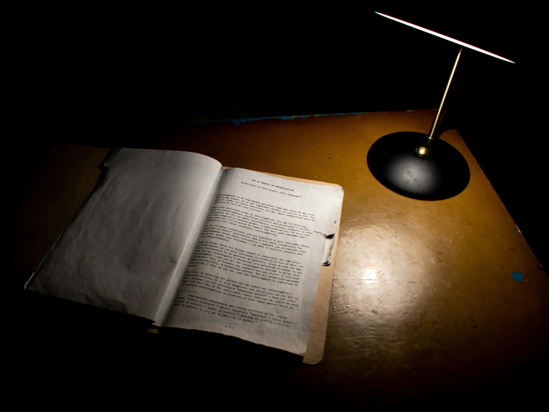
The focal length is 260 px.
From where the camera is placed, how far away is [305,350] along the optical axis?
415 millimetres

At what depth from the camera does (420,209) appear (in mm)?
597

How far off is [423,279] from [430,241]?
0.31 ft

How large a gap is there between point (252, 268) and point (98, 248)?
0.29m

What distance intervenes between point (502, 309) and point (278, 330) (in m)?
0.41

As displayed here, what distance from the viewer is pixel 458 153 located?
2.15 feet

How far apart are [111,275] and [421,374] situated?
0.54 m

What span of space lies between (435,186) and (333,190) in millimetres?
231

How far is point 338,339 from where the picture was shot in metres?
0.44

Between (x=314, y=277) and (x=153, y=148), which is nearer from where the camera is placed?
(x=314, y=277)

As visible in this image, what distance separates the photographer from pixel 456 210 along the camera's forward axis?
0.59m

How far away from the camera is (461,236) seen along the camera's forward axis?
0.56 meters

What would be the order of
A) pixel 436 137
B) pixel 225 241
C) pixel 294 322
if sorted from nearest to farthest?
pixel 294 322, pixel 225 241, pixel 436 137

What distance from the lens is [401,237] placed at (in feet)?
1.84

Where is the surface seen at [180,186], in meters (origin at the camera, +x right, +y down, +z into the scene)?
(-0.20, -0.04, 0.57)

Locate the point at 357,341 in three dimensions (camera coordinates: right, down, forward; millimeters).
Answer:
(140, 229, 443)

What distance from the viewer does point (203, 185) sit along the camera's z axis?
0.58 m

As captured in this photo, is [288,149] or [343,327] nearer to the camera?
[343,327]

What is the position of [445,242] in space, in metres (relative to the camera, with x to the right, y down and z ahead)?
(0.36, 0.08, 0.55)

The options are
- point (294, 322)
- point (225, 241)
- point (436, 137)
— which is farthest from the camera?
point (436, 137)

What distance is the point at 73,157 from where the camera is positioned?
663 mm

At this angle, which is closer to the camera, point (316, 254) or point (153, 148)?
point (316, 254)

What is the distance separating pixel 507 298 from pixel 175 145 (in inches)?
33.1
